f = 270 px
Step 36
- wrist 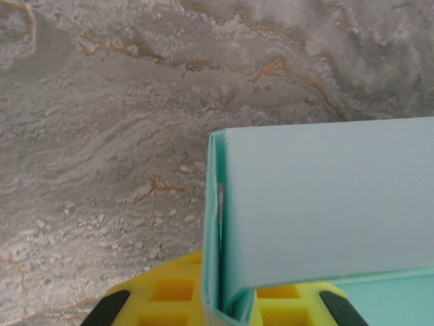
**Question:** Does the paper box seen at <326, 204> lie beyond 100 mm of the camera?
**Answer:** no

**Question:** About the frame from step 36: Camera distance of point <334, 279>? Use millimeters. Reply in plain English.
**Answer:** That's 56 mm.

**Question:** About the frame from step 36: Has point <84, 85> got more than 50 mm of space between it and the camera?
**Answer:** yes

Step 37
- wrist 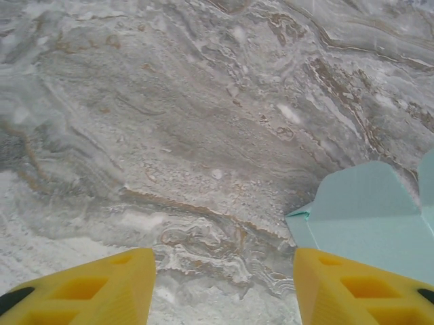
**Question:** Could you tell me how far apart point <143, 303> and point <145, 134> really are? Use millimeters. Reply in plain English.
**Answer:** It's about 189 mm.

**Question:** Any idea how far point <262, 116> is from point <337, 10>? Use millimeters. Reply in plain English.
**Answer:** Around 219 mm.

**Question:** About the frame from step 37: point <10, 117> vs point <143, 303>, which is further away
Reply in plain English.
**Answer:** Point <10, 117> is more distant.

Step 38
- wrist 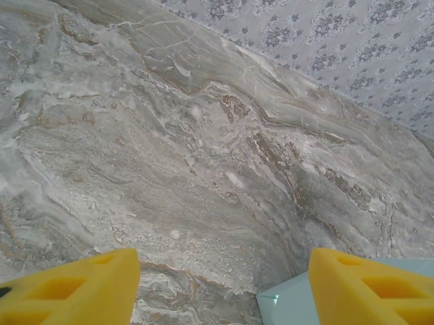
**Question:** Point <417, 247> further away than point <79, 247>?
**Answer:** yes

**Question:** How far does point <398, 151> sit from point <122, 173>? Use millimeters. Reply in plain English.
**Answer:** Estimated: 624 mm.

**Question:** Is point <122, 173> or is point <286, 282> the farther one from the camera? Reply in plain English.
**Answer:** Point <286, 282> is deeper.

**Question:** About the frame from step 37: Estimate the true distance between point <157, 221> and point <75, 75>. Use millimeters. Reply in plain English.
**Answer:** Roughly 156 mm.

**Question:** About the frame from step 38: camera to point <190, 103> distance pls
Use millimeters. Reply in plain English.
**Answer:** About 382 mm from the camera.

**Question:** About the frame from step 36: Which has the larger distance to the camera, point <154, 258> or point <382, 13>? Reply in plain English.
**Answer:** My answer is point <154, 258>.

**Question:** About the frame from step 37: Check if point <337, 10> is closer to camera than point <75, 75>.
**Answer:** no

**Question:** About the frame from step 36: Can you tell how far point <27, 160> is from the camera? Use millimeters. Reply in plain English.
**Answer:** Its depth is about 92 mm.

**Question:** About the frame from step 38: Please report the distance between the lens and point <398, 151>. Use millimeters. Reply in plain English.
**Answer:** Looks like 625 mm.

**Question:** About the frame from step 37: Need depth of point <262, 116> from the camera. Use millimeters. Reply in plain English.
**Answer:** Looks like 295 mm.

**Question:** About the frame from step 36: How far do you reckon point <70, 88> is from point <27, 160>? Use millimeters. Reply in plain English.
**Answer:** 31 mm or so.

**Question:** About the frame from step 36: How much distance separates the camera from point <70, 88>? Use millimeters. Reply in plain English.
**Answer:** 86 mm from the camera.

